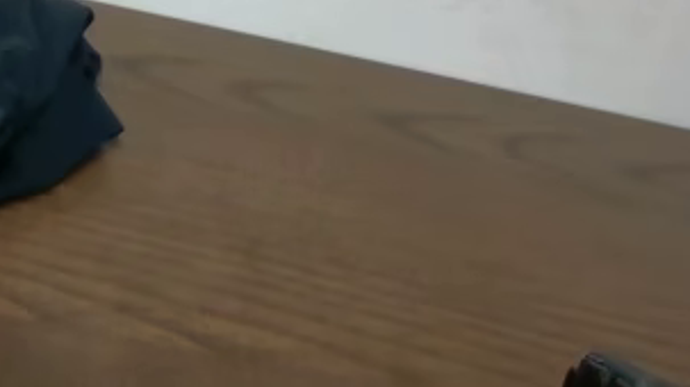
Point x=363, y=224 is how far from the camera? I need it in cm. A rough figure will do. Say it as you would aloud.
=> forty-four centimetres
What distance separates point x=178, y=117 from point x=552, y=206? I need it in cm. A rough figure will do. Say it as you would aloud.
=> twenty-six centimetres
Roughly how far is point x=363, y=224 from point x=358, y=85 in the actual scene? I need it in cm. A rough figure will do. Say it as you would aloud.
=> eighteen centimetres
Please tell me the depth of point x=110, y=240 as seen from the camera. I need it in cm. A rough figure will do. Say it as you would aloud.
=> thirty-six centimetres
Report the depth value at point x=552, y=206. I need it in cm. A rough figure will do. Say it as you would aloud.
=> fifty-two centimetres
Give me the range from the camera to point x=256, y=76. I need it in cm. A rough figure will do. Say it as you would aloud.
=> fifty-five centimetres
